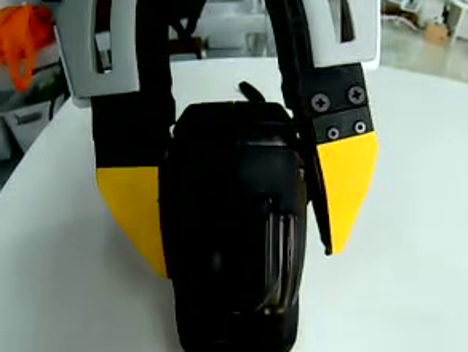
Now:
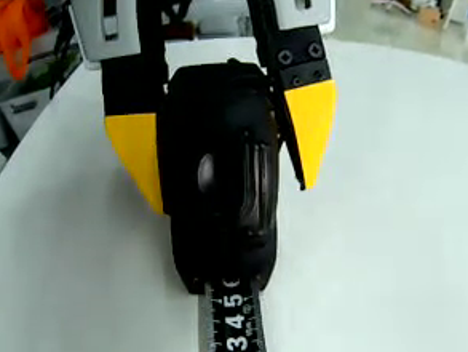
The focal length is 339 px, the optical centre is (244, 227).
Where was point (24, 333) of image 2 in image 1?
out of view
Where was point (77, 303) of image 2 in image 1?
out of view
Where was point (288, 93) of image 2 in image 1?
[321, 148]
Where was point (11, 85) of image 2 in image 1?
[16, 96]
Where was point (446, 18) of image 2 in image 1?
[453, 35]
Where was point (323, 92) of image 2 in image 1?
[364, 146]
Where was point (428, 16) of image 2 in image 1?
[436, 33]
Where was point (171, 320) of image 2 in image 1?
out of view
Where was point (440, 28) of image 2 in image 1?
[447, 45]
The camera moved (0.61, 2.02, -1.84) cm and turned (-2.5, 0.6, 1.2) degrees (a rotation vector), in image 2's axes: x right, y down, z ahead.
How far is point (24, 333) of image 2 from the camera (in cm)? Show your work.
In image 1: out of view, so can't triangulate
Estimated depth ≈ 14.4 cm
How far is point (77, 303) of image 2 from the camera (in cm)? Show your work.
In image 1: out of view, so can't triangulate
Estimated depth ≈ 15.7 cm
